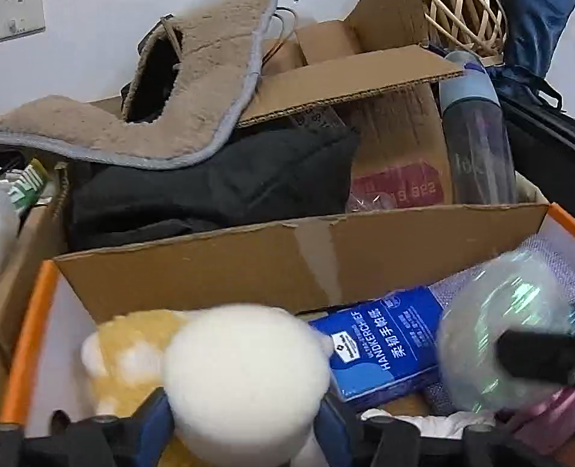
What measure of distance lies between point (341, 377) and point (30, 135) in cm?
31.5

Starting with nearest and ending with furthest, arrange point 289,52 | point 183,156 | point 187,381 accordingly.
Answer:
point 187,381 < point 183,156 < point 289,52

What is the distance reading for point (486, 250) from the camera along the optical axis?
0.932 ft

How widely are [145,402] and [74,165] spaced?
26.0cm

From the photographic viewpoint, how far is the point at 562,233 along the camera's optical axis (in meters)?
0.271

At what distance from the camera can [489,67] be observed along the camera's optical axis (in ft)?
2.147

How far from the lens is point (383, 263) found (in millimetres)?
273

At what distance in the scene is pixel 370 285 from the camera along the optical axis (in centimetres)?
27.9

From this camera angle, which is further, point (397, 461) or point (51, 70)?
point (51, 70)

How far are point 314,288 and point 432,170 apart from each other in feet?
0.773

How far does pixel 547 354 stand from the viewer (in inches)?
4.80

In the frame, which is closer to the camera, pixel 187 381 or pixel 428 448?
pixel 428 448

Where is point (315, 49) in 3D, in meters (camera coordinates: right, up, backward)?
(0.045, 0.273, -0.627)

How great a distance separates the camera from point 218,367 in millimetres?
136

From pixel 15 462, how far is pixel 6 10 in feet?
2.494

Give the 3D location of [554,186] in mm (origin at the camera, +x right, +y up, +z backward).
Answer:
(269, 55, -395)

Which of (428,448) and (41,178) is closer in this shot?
(428,448)

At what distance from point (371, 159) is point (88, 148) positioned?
0.854 ft

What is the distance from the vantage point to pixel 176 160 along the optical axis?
297 millimetres

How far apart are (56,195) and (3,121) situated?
0.116m

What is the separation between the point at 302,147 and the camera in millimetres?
290

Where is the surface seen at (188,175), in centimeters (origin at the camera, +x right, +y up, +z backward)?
(-6.3, 3.8, -28.6)

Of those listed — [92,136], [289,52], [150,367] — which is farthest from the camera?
[289,52]
